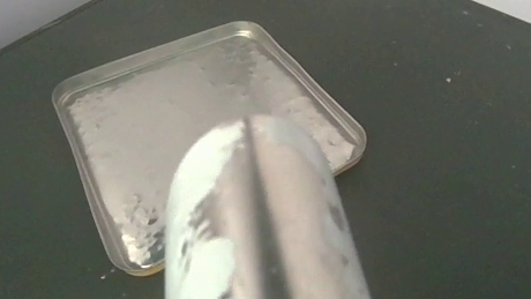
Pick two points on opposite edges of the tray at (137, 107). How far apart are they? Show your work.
Physical size: about 18.6 cm
Edges: (86, 189), (304, 71)
Apparent size = sqrt((304 - 86)^2 + (189 - 71)^2) = 248 px
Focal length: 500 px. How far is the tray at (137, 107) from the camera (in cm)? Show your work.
Distance = focal length * physical size / apparent size = 500 * 18.6 / 248 = 37.5 cm
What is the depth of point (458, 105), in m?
0.376
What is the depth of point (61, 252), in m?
0.313
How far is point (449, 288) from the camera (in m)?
0.280
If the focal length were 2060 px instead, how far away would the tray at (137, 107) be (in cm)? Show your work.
Distance = focal length * physical size / apparent size = 2060 * 18.6 / 248 = 154.5 cm
